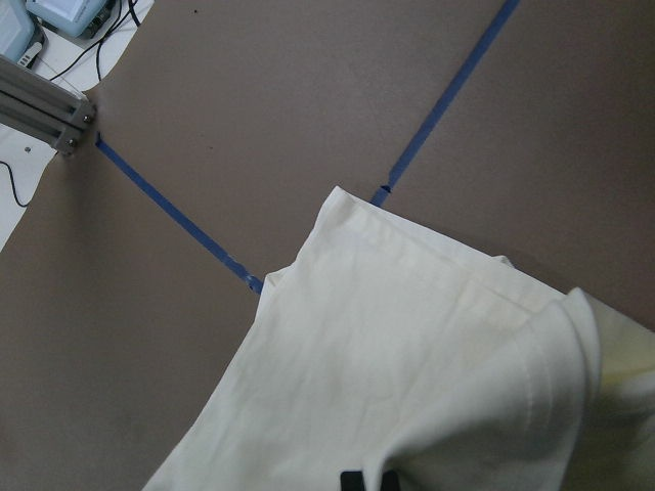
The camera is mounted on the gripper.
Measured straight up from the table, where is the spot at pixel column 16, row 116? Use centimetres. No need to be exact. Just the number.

8

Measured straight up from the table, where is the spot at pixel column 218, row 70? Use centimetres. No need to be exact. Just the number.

0

